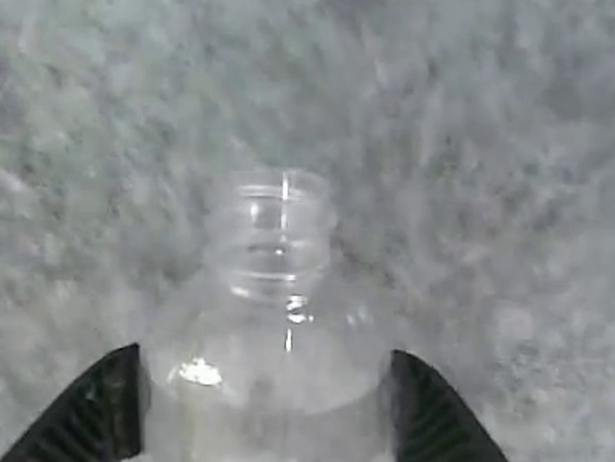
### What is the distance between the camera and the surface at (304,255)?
It's about 124 millimeters away.

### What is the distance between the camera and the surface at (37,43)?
It's about 117 millimeters away.

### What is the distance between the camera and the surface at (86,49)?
It's about 118 millimeters away.

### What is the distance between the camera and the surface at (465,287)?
It's about 134 millimeters away.

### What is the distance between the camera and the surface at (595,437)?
It's about 147 millimeters away.

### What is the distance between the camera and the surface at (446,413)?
It's about 113 millimeters away.

